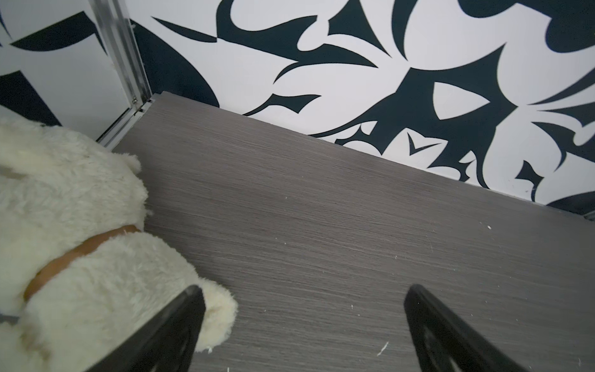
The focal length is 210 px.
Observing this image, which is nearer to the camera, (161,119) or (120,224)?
(120,224)

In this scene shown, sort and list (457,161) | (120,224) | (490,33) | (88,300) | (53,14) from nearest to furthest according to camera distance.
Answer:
(88,300)
(120,224)
(53,14)
(490,33)
(457,161)

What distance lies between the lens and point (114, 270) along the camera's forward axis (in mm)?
173

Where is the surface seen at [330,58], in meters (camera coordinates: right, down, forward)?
(0.058, -0.211, 0.366)

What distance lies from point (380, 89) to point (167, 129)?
399 millimetres

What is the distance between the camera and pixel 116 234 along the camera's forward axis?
7.96 inches

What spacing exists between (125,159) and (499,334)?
0.585m

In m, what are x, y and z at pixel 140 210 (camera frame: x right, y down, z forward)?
(-0.184, 0.026, 0.252)

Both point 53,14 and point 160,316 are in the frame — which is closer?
point 160,316

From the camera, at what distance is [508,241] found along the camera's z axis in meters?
0.446

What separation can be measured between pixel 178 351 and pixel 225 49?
411mm

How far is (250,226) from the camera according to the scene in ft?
1.055

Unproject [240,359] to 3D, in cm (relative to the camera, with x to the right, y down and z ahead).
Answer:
(-6.2, 17.6, 23.8)

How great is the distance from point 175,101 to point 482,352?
50.6 cm

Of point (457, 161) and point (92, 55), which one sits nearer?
point (92, 55)

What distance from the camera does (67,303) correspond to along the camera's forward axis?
152 millimetres

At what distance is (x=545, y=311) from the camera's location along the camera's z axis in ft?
1.227

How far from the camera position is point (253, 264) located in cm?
29.3

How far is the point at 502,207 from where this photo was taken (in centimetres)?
50.5

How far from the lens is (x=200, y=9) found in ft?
1.080

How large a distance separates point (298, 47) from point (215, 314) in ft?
1.260

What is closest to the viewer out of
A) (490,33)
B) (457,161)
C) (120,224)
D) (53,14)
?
(120,224)

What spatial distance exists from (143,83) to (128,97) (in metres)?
0.039
